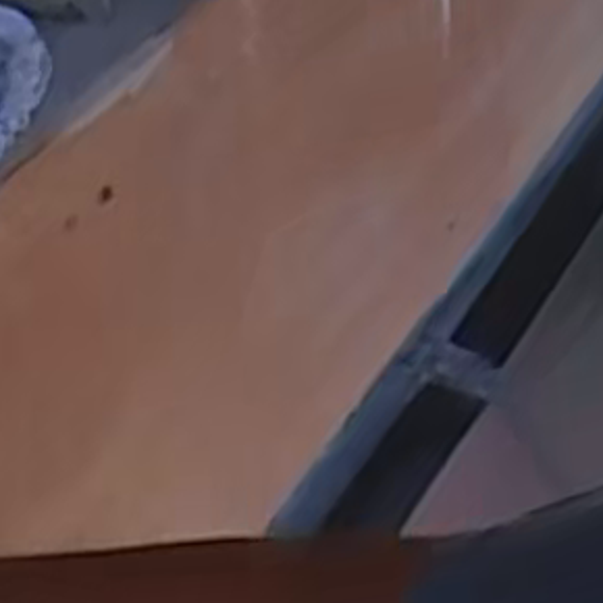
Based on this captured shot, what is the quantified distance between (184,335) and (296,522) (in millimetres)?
235

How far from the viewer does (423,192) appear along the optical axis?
1019mm

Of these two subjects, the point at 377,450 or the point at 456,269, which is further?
the point at 456,269

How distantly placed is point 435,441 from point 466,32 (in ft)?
0.905

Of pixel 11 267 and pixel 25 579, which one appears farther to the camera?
pixel 11 267

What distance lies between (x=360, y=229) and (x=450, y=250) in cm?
17.6

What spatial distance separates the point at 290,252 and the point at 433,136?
224mm

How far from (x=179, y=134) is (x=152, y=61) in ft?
0.163

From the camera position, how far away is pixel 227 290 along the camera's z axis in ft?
2.583

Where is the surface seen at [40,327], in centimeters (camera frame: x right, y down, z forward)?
(-11.8, 1.2, 68.2)

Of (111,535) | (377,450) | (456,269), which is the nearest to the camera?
(111,535)

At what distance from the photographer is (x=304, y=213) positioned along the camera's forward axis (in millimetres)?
845

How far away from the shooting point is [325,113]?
85.5cm

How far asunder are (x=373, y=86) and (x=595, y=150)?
39.7 centimetres

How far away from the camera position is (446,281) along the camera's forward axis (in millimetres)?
1082

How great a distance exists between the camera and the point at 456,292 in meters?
1.095

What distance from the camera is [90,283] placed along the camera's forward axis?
682mm

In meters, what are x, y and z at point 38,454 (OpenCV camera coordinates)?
(-0.132, 0.077, 0.755)

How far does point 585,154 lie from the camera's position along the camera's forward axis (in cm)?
123.7

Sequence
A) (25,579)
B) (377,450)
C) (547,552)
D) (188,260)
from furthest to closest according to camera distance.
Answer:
1. (377,450)
2. (188,260)
3. (25,579)
4. (547,552)

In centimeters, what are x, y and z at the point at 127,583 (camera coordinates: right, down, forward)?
(-4.8, 7.9, 42.0)

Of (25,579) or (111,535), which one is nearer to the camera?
(25,579)

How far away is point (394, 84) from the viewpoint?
0.936m
